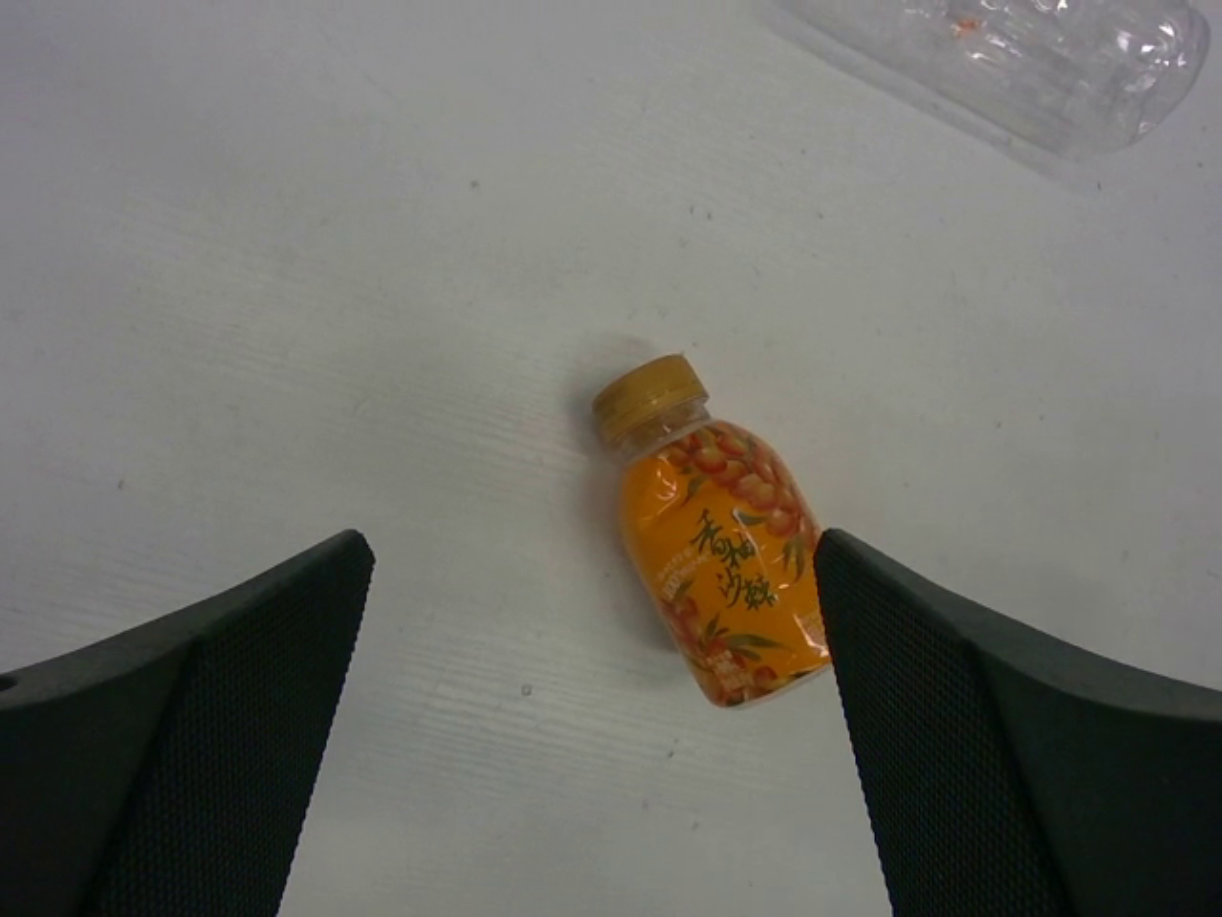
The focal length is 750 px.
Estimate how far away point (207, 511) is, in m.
0.246
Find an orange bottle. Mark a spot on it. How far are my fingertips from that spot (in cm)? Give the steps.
Where the fingertips would meet: pixel (582, 587), depth ≈ 14.8 cm
Orange bottle: pixel (718, 526), depth ≈ 23.8 cm
Forward = object depth - fingertip depth = 23.8 - 14.8 = 9.0 cm
Right of the fingertips ≈ 3.9 cm
Down from the fingertips ≈ -0.5 cm
Straight-line distance = √(forward² + right² + down²) = √(9.0² + 3.9² + (-0.5)²) = 9.8 cm
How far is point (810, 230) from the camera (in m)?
0.317
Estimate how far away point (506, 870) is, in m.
0.274
